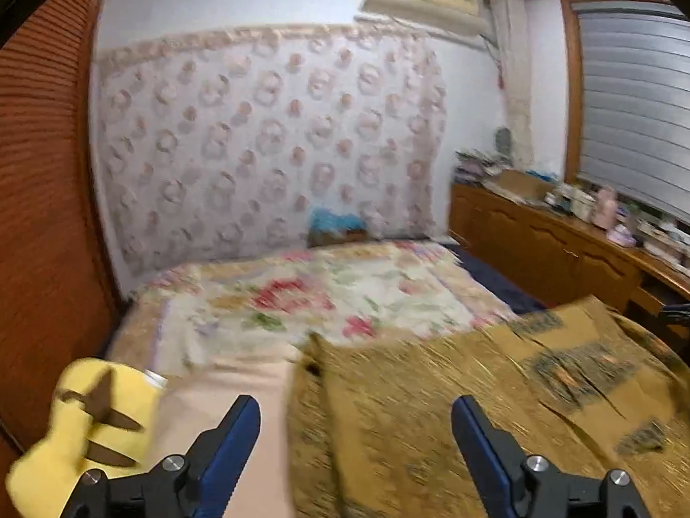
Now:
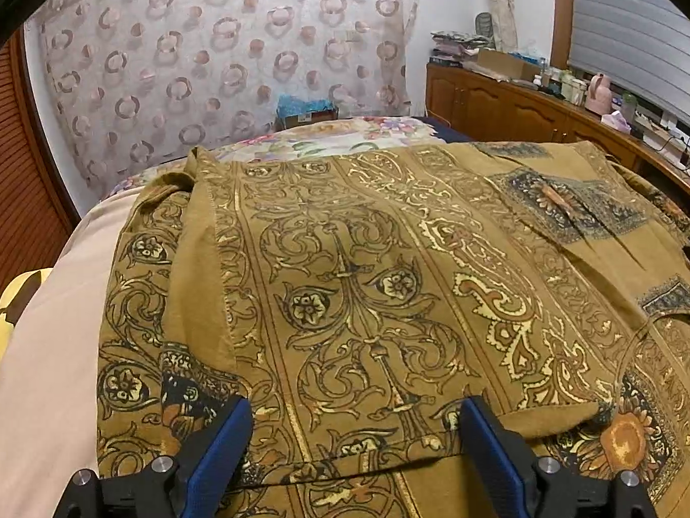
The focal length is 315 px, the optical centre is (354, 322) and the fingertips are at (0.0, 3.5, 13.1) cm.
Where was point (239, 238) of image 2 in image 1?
[375, 428]
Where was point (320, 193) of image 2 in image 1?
[412, 383]
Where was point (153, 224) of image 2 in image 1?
[307, 410]
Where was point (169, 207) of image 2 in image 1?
[311, 393]
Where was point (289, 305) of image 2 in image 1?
[411, 473]
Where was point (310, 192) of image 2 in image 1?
[404, 382]
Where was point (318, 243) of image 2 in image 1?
[423, 430]
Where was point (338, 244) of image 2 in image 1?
[435, 431]
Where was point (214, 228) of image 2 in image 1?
[358, 419]
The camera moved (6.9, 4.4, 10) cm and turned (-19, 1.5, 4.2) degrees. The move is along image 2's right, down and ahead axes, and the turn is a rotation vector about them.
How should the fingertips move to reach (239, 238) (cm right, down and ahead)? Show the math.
In image 1: (375, 428)
Lens distortion: small
Without the rotation = (375, 428) rotated by (19, -1.5, -4.2) degrees = (369, 318)
Shift in x = 369 − 239 = 130 px
Pixels from centre = 369 − 354 = 15 px
Depth = (focal length × move right − pixels from centre × move ahead) ÷ shift = (315 × 6.9 − 15 × 10) ÷ 130 = (2173.5 − 150) ÷ 130 = 2023.5 ÷ 130 = 15.6 cm
Right of the camera ≈ -6.1 cm
Down from the camera ≈ -4.5 cm
Offset = (right, down, depth) − fingertips = (-6.1, -4.5, 15.6) − (0.0, 3.5, 13.1) = (-6.1, -8.0, 2.5) cm
Between the fingers? no
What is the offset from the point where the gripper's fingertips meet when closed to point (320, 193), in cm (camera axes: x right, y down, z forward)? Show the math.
In image 1: (412, 383)
Lens distortion: too large to triangulate
Estimated depth ≈ 19.7 cm
Right of the camera ≈ -2.3 cm
Down from the camera ≈ -8.6 cm
Offset = (right, down, depth) − fingertips = (-2.3, -8.6, 19.7) − (0.0, 3.5, 13.1) = (-2.3, -12.1, 6.6) cm
Between the fingers? no
